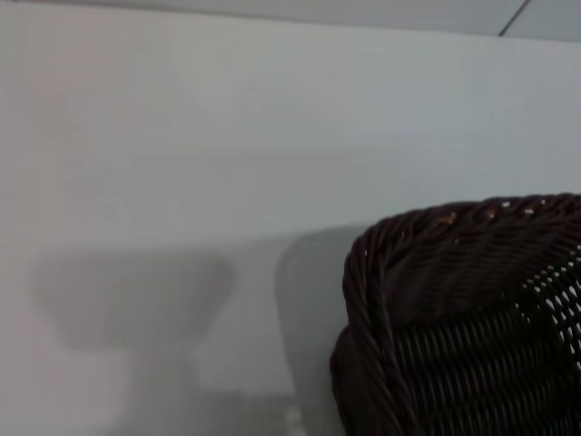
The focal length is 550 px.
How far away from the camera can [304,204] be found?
0.402 m

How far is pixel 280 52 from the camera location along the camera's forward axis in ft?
1.516

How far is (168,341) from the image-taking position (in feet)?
1.103

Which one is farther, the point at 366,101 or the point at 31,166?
the point at 366,101

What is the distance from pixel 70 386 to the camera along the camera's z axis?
0.313 meters

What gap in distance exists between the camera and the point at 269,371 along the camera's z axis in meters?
0.343

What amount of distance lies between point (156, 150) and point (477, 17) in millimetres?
319

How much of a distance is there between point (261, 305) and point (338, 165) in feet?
0.426

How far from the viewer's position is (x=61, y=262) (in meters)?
0.342

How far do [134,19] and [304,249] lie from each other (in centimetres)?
22.9

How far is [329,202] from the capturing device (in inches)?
16.09

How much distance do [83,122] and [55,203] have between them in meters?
0.066

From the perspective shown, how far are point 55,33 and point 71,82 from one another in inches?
1.83

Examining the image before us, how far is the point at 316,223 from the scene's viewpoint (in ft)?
1.305

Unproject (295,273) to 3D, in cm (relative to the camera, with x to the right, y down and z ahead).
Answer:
(0.8, 3.7, 37.6)

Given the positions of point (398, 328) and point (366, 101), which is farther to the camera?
point (366, 101)

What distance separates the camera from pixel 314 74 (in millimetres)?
461

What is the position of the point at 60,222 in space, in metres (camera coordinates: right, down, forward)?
(-0.142, 0.001, 0.353)

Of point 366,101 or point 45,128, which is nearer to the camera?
point 45,128

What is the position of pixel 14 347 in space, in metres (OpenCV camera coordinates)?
(-0.152, 0.072, 0.315)

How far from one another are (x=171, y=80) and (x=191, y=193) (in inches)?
3.88
